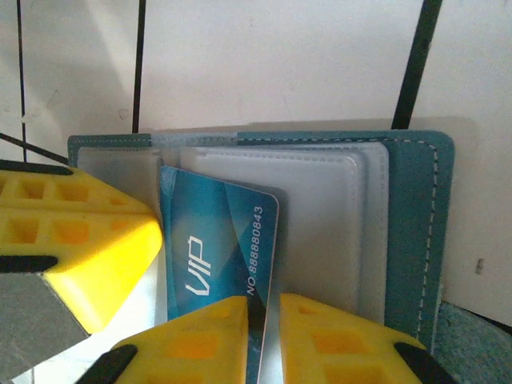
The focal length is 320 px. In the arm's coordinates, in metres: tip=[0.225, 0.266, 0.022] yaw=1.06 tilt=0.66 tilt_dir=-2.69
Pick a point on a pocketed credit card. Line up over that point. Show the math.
Pocketed credit card: at (219, 223)
Where the gripper would land: (263, 311)
Error right in the image: about -0.016 m
Error up in the image: about 0.026 m
Image right, in the arm's axes = (cos(yaw), sin(yaw)) = (cos(1.06), sin(1.06)) = (0.489, 0.872)
Image up, in the arm's axes = (-sin(yaw), cos(yaw)) = (-0.872, 0.489)
Move = error right * image right + error up * image up = -0.016 * (0.489, 0.872) + 0.026 * (-0.872, 0.489) = (-0.030, -0.001) m
New position = tip + move = (0.225, 0.266) + (-0.030, -0.001) = (0.195, 0.265) m
Length of the move = sqrt((-0.030)^2 + (-0.001)^2) = 0.030 m
Lined up to begin with (within 0.02 m)? 0.030 >= 0.02, so no
